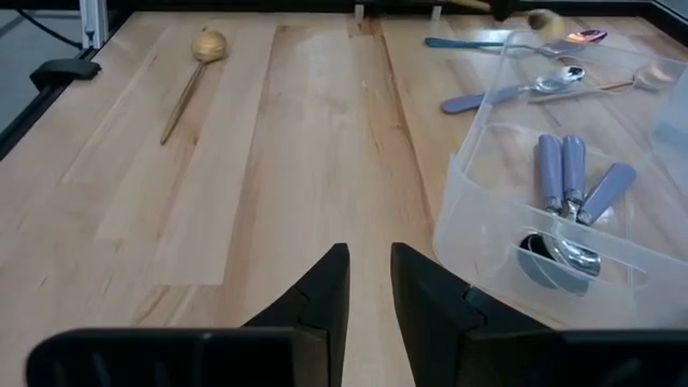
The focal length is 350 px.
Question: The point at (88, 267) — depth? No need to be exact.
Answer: About 22cm

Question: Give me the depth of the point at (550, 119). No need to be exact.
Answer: About 33cm

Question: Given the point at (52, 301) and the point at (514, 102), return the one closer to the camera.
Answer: The point at (52, 301)

